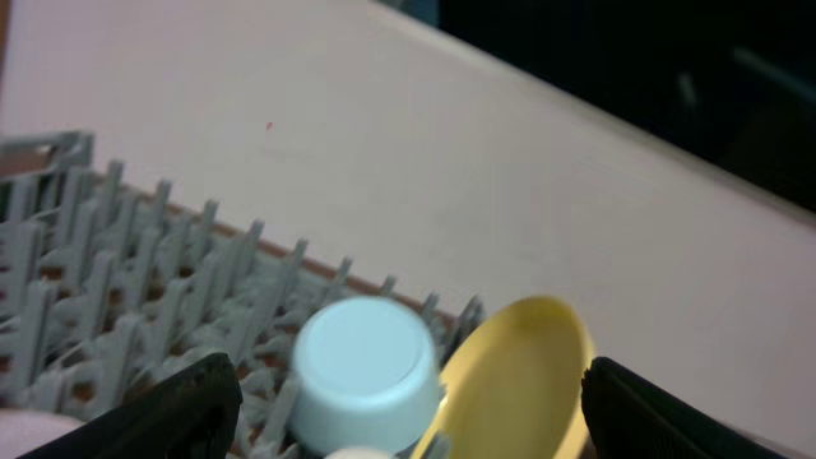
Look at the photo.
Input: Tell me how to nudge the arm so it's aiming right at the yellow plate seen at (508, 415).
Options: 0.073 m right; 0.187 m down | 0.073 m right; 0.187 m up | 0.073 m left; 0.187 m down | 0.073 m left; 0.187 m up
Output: 0.073 m right; 0.187 m down
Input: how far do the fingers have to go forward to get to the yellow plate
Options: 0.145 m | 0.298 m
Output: 0.145 m
